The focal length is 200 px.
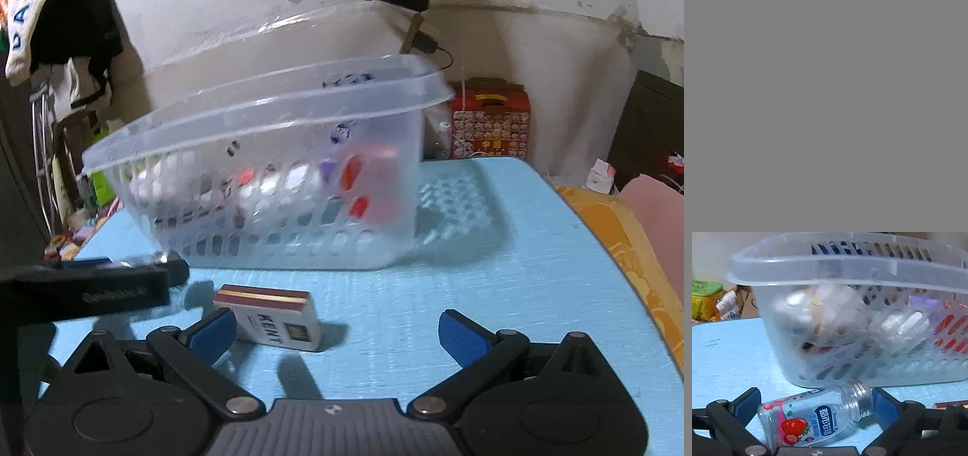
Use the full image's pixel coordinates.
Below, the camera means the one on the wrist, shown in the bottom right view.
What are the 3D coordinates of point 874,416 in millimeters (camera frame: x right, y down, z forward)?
(40, 64, 170)

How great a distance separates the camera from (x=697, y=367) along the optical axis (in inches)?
8.33

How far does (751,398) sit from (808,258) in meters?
0.092

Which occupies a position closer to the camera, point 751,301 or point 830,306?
point 830,306

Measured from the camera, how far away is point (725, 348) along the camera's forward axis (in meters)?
0.243

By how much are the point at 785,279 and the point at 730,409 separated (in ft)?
0.258

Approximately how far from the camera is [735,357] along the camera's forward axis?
23.0 cm

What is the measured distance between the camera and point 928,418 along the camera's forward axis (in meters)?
0.089

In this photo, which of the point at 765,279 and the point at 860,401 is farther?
the point at 860,401

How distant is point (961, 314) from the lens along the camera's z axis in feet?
0.453

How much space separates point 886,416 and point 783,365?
0.348 feet

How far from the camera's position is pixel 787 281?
110mm

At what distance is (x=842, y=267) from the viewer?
10.7 cm

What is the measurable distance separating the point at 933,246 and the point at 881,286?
21.6 cm

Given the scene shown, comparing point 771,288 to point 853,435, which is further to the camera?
point 853,435

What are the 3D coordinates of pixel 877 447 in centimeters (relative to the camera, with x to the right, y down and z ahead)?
(1.7, 3.6, 6.3)

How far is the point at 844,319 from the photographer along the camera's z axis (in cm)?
14.3
